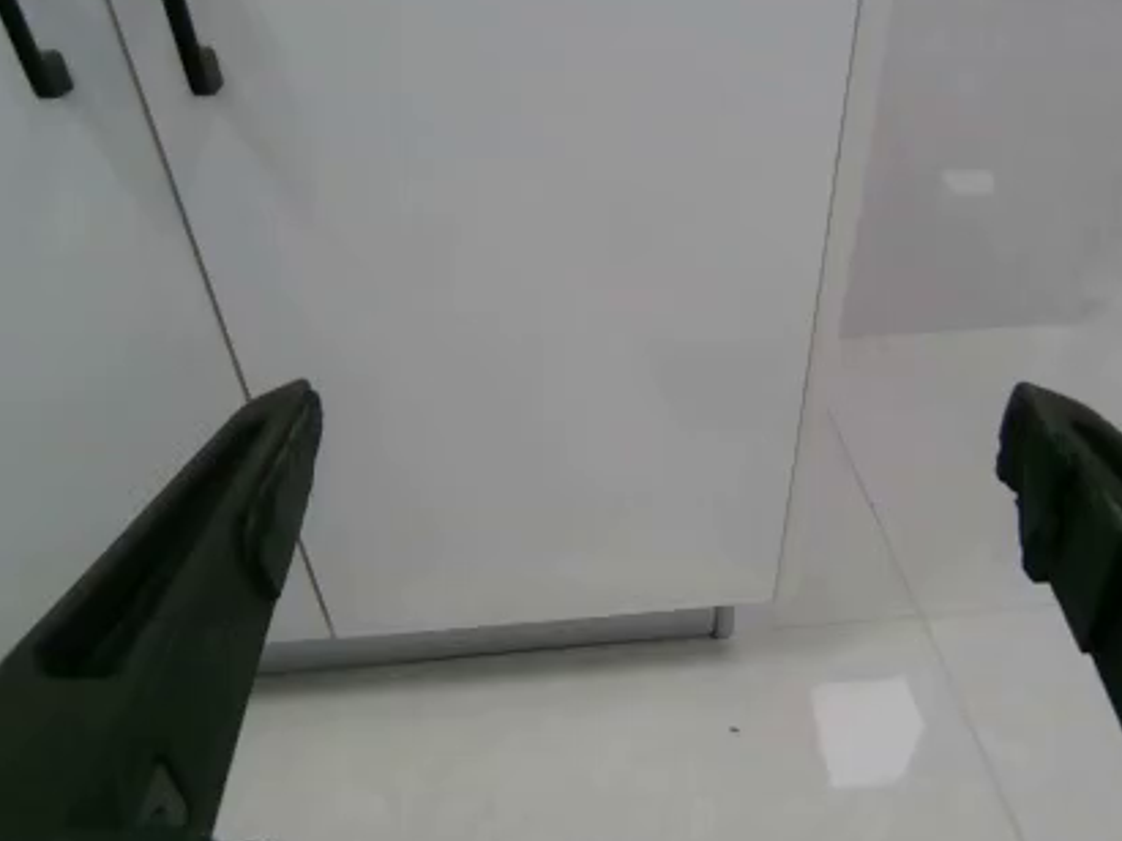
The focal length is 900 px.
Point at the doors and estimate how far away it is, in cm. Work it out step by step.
Pixel: (500, 241)
Edge pixels: (217, 288), (817, 288)
Size in pixels = 817 - 217 = 600 px
Actual size ≈ 37.5 cm
Distance = focal length * actual size / size in pixels = 900 * 37.5 / 600 = 56.2 cm
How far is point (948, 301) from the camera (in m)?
1.262
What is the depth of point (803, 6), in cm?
46.5
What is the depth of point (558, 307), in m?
0.570
